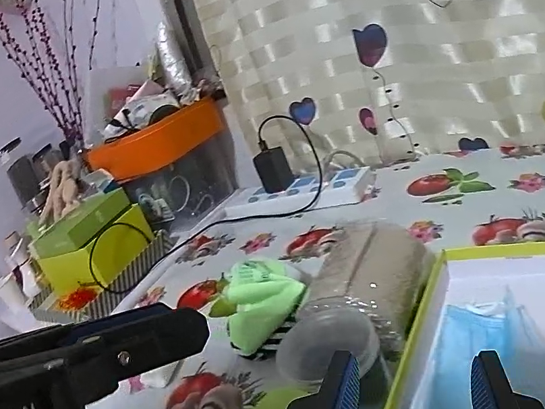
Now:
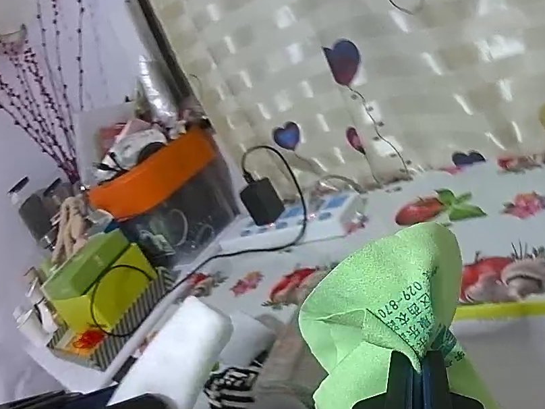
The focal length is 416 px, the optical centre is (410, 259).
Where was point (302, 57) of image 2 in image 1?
[329, 37]
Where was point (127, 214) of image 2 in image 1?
[131, 175]
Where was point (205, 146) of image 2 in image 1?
[215, 117]
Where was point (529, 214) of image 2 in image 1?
[534, 189]
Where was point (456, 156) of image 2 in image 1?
[462, 141]
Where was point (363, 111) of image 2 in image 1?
[381, 93]
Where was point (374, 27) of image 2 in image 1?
[404, 16]
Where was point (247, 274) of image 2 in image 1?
[256, 235]
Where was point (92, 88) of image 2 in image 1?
[102, 52]
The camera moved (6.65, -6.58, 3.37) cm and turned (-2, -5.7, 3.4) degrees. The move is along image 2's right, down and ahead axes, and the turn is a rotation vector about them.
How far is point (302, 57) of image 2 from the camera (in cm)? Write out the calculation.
In image 1: (329, 37)
Lens distortion: too large to triangulate
Depth: about 52.9 cm
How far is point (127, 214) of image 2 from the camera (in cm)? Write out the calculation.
In image 1: (131, 175)
Lens distortion: too large to triangulate
Depth: about 64.0 cm
